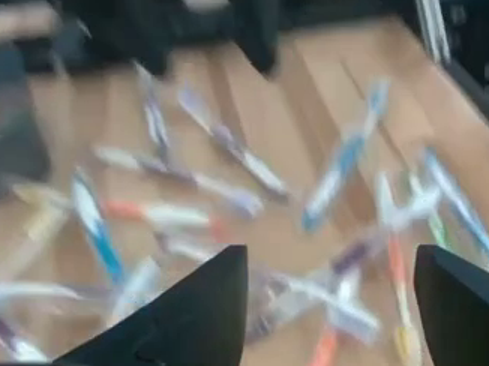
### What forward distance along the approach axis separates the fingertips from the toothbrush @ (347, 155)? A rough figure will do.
329 mm

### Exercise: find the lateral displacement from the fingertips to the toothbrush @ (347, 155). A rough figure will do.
right by 36 mm

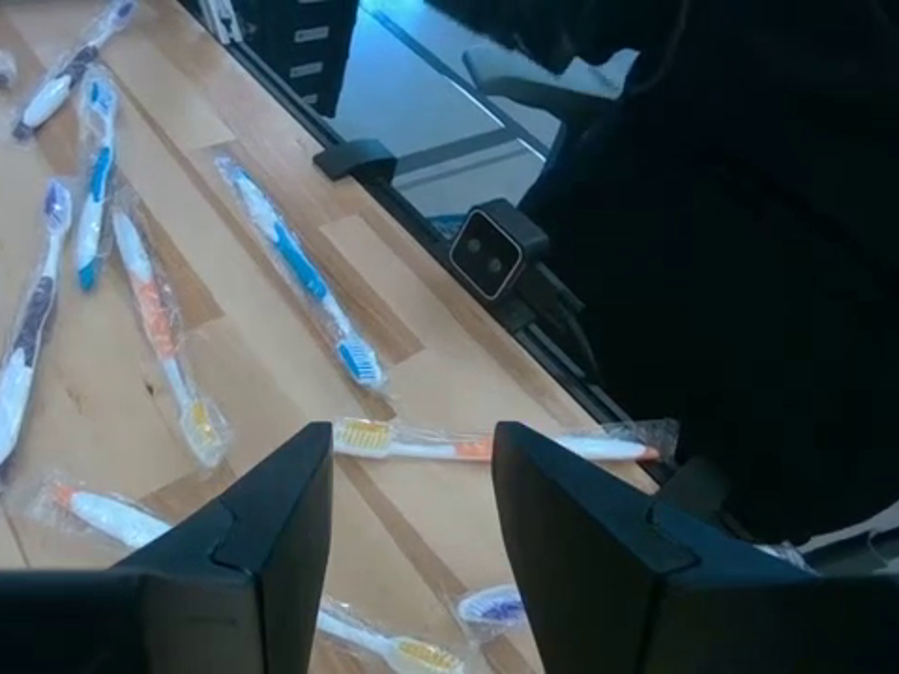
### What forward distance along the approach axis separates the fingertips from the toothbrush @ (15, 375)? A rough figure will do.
162 mm

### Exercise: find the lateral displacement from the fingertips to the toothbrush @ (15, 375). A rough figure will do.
left by 174 mm

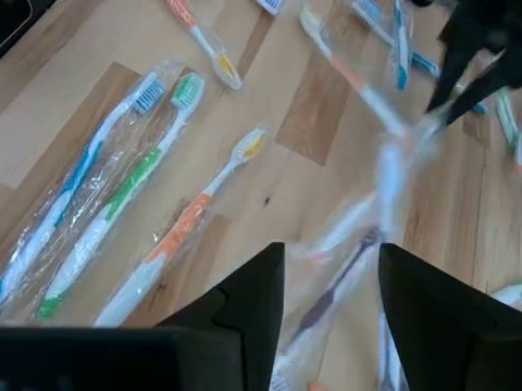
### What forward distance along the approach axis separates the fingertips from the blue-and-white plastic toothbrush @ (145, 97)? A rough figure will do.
159 mm

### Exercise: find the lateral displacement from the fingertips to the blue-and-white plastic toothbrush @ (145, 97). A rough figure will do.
left by 119 mm

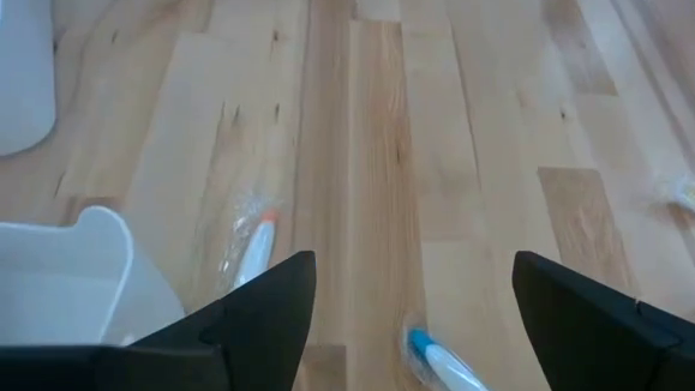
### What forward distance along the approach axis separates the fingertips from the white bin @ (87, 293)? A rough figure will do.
72 mm

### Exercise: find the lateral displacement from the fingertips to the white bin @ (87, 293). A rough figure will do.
left by 164 mm

